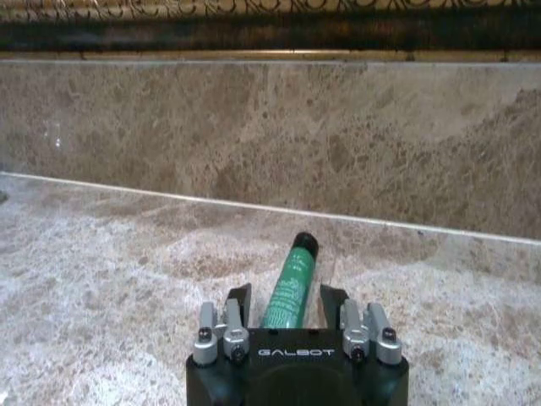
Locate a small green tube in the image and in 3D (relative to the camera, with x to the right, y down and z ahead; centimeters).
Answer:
(290, 287), at (1.3, 4.6, 21.6)

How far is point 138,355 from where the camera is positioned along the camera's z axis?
0.202m

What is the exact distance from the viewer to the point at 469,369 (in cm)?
18.2

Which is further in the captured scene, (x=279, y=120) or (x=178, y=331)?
(x=279, y=120)

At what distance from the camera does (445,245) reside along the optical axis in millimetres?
263

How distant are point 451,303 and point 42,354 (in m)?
0.318

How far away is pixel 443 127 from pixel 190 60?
24.8cm

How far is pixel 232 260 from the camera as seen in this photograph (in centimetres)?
26.7

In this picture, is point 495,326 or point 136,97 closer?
point 495,326

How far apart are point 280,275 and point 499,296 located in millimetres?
177

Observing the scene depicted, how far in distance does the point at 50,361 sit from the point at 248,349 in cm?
17.3

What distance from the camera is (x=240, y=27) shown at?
25.6 centimetres

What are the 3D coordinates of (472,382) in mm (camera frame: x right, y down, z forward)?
(129, 85, 176)

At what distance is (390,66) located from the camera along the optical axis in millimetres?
240

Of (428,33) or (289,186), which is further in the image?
(289,186)

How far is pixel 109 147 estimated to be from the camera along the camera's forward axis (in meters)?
0.349

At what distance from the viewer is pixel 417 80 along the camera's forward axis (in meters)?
0.238

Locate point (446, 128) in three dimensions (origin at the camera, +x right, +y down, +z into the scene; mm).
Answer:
(155, -53, 244)
